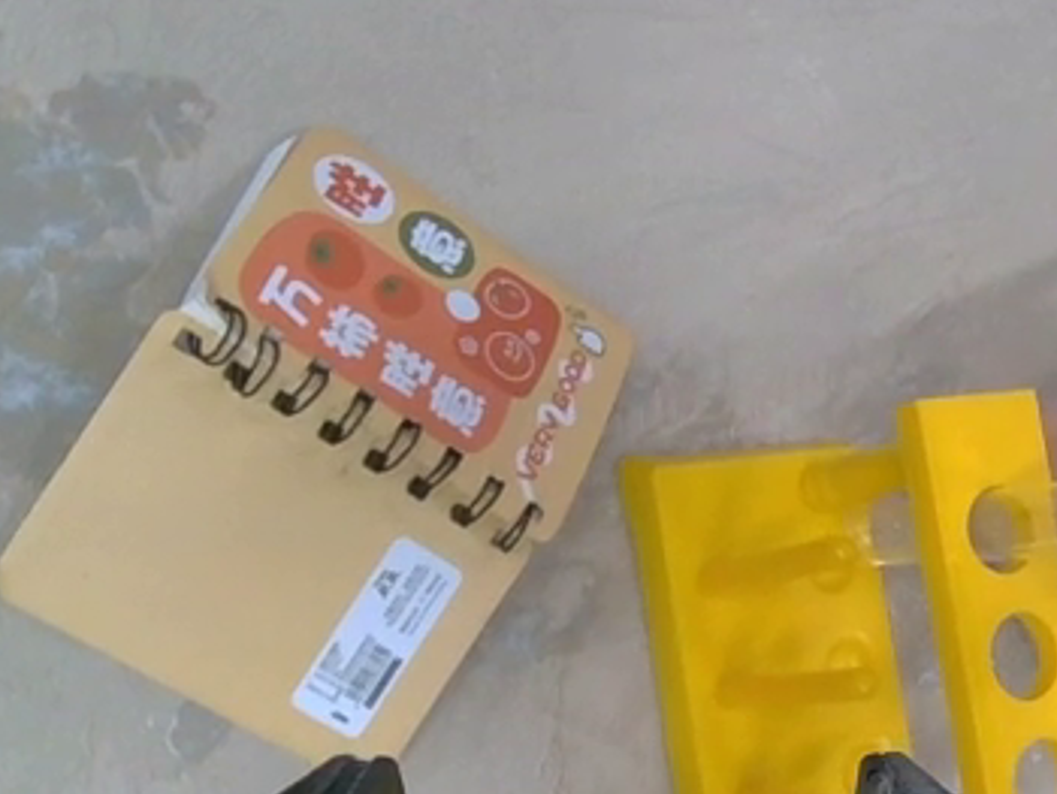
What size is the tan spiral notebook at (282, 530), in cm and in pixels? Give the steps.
Physical size ≈ 14.3 cm
Edge pixels: (173, 689), (485, 236)
Size in pixels = sqrt((485 - 173)^2 + (689 - 236)^2) = 550 px
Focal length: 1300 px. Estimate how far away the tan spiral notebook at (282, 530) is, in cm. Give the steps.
Distance from the camera = focal length * physical size / size in pixels = 1300 * 14.3 / 550 = 33.8 cm
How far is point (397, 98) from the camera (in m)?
0.357
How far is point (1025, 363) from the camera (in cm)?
45.5
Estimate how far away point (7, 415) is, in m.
0.303
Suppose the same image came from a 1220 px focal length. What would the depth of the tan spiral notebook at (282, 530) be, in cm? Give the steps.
Distance from the camera = focal length * physical size / size in pixels = 1220 * 14.3 / 550 = 31.7 cm
